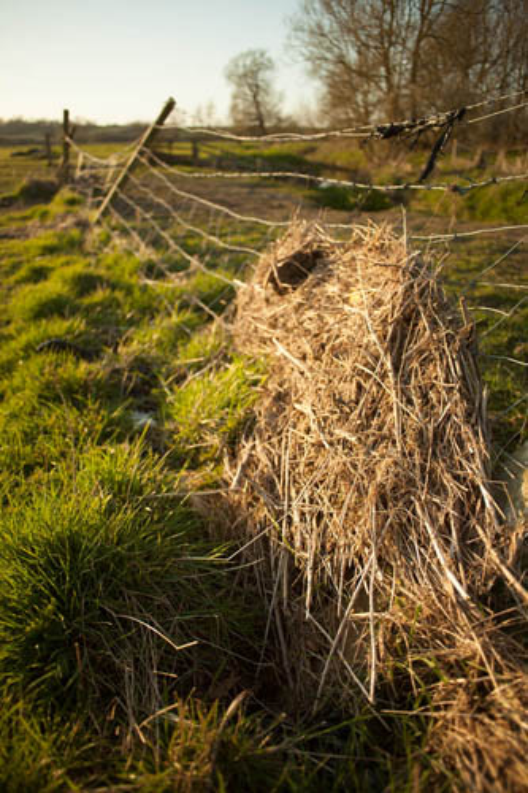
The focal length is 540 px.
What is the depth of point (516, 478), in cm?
204.2
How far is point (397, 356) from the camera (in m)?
2.155
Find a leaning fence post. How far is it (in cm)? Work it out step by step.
Location: (135, 156)
Edges: (94, 224), (172, 99)
Size in the image = √((172 - 94)² + (224 - 99)²) = 147 px
True size ≈ 125.0 cm
Distance = focal length · true size / size in the image = 540 · 125.0 / 147 = 459.2 cm
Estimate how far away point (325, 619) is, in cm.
196.0
